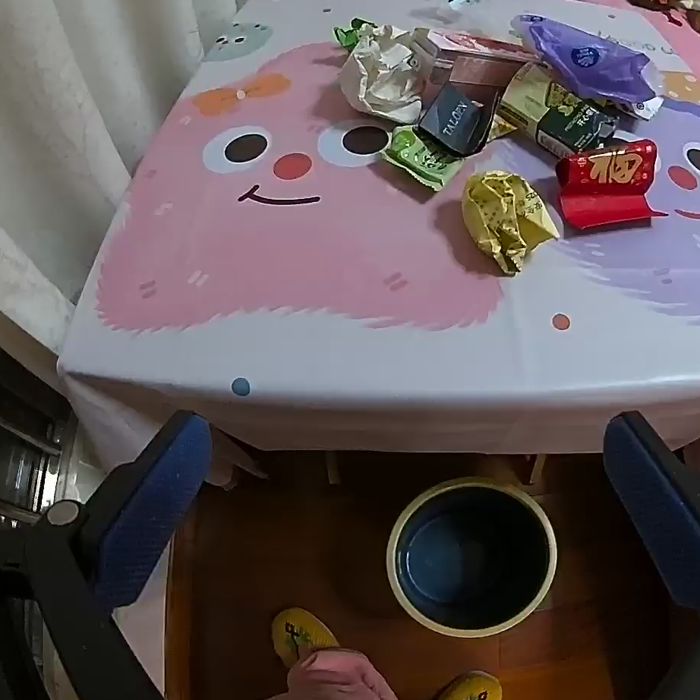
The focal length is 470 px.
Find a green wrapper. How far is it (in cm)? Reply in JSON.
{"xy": [423, 159], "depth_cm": 36.9}
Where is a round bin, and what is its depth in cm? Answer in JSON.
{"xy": [471, 553], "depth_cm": 75.2}
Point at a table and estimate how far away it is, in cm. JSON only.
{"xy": [328, 362], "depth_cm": 28.7}
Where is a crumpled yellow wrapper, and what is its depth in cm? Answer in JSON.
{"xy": [506, 215], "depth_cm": 30.3}
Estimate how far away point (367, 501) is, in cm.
82.1
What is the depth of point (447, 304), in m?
0.309
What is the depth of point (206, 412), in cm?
30.1
